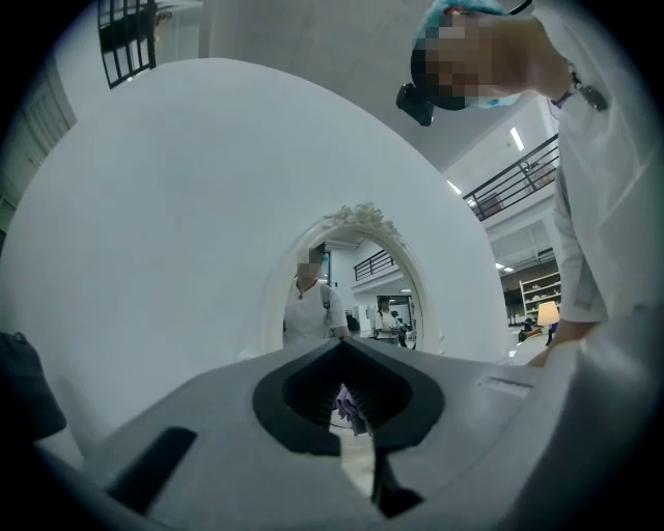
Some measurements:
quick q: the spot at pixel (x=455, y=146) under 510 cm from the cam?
Yes
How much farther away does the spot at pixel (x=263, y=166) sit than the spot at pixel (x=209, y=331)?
16.0 cm
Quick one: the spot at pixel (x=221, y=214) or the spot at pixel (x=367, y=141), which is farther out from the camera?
The spot at pixel (x=367, y=141)
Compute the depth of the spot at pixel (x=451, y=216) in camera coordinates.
89.3 cm
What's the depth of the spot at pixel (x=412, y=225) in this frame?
60.3 cm
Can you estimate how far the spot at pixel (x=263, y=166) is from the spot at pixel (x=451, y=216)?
112.0 cm
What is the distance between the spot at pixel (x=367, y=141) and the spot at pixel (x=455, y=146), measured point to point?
402.0 cm
